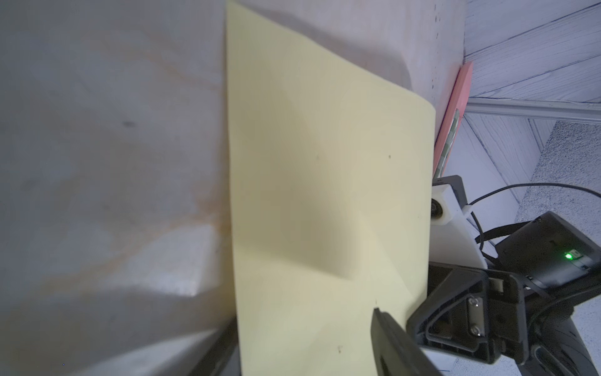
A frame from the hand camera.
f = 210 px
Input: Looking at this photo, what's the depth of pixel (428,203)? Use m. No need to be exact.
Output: 0.16 meters.
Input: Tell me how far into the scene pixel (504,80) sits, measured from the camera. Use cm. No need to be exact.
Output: 45 centimeters.
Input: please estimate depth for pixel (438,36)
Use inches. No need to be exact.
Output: 8 inches.
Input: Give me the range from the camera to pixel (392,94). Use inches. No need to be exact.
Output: 5 inches.
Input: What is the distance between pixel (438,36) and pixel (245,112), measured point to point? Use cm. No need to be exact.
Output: 25 centimeters.
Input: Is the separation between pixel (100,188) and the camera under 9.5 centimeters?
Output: Yes.
